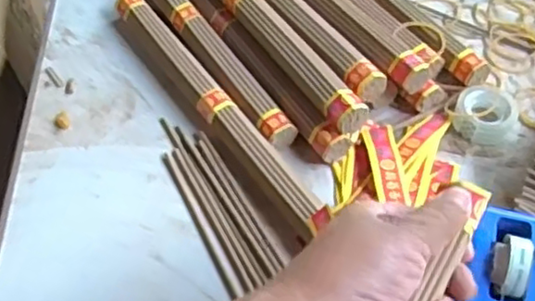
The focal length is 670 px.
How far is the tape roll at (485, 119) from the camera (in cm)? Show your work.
Opposite edges: (452, 117), (518, 117)
Actual size ~ 5.1 cm
Apparent size = 518 - 452 = 66 px
Distance from the camera = focal length * actual size / apparent size = 670 * 5.1 / 66 = 51.8 cm
